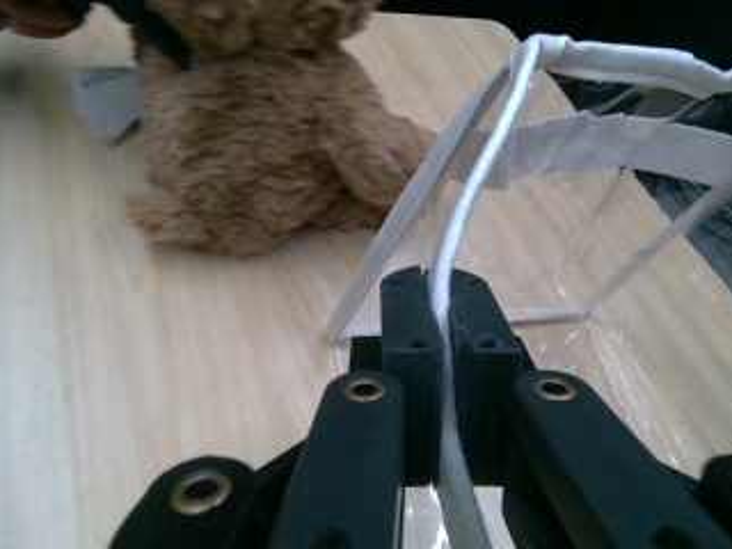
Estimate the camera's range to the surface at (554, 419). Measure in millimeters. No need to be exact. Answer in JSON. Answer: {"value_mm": 64}
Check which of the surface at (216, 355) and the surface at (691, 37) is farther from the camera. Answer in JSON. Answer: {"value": "surface at (691, 37)"}
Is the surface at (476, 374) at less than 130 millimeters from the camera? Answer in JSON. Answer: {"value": true}
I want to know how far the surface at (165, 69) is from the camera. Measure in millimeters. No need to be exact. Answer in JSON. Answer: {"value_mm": 280}
